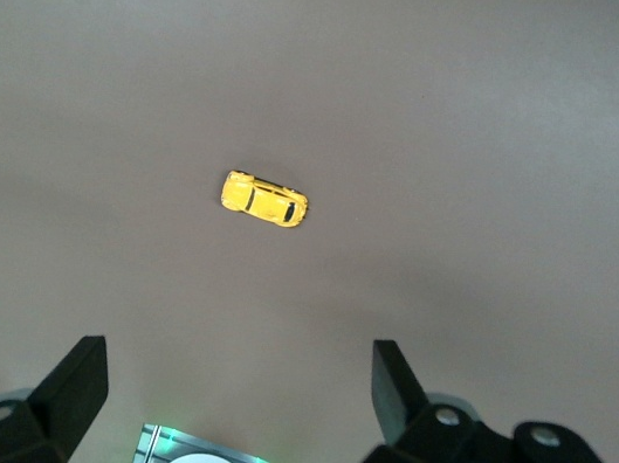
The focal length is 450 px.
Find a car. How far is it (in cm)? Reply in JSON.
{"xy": [255, 197], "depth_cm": 54.4}
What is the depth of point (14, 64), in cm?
56.1
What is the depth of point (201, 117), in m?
0.56
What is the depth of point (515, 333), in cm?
59.4
